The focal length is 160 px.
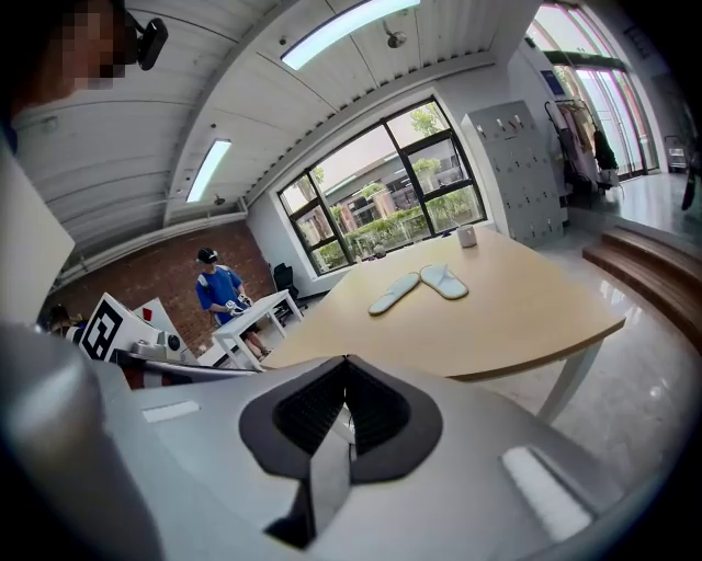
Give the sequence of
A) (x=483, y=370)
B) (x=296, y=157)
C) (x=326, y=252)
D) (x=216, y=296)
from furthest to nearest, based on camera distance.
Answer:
(x=326, y=252), (x=296, y=157), (x=216, y=296), (x=483, y=370)

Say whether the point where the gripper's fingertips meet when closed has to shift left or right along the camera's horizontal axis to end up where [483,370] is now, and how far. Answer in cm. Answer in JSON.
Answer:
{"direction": "right", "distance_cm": 22.3}

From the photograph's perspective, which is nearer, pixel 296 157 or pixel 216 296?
pixel 216 296

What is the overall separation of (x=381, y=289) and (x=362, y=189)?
259.5 centimetres

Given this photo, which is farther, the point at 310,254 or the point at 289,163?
the point at 310,254

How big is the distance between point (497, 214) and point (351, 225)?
2.40 metres

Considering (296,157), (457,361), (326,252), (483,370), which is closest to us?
(483,370)

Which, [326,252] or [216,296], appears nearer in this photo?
[216,296]

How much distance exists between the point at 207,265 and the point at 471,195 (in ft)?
11.93

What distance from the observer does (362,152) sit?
245.6cm

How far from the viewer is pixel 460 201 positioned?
7.345 ft

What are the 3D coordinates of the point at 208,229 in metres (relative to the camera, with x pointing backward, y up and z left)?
(-2.772, 0.944, 2.926)

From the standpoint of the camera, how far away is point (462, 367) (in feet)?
0.75

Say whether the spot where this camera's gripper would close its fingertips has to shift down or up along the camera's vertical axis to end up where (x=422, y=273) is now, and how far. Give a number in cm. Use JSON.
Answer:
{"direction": "up", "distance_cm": 5.8}

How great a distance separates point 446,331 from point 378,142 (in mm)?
3044

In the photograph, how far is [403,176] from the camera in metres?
2.42

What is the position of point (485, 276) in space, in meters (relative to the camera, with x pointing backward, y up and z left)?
(-0.423, -0.006, -0.419)

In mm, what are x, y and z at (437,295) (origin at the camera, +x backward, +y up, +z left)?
(-471, -64, -271)

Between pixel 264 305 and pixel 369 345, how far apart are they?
5.028ft

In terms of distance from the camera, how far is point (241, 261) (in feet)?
10.89

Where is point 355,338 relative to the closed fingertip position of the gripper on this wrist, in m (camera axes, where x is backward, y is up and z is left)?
(-0.353, -0.131, -0.026)

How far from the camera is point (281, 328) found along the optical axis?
2130 mm

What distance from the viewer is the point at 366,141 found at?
233.6 centimetres

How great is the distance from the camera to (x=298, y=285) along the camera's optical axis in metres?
3.76

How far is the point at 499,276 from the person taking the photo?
0.39 metres

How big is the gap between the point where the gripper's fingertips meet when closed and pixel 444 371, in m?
0.25

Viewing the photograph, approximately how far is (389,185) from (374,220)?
2.212 ft
